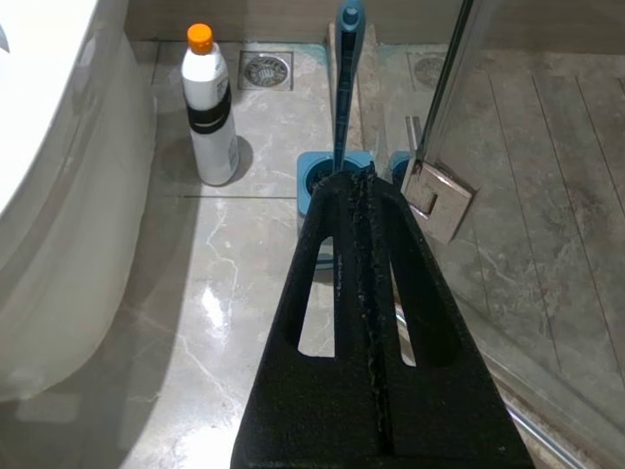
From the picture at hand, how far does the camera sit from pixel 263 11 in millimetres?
931

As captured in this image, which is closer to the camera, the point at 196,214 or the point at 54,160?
the point at 54,160

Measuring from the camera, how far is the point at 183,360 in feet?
2.350

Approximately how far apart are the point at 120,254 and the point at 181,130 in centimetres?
23.8

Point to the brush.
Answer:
(346, 69)

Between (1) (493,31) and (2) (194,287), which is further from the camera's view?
(2) (194,287)

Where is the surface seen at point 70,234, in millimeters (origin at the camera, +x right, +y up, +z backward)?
(-253, 0, -583)

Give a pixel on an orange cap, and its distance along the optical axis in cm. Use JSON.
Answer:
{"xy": [200, 39], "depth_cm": 65.6}

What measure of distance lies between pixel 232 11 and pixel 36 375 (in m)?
0.632

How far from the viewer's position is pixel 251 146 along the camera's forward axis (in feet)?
2.885

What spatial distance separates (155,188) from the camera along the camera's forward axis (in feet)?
2.720

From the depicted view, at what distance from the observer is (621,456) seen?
25.29 inches

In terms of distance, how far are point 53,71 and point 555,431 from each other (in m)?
0.637

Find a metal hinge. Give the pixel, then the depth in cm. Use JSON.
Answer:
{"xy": [437, 201], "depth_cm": 51.4}

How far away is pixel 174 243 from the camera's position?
0.791 m

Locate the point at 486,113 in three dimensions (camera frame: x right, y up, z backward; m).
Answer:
(0.130, 0.091, -0.418)

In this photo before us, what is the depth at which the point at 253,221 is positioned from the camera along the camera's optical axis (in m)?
0.817

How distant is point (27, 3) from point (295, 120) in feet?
1.576

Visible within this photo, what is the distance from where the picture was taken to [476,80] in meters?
0.403
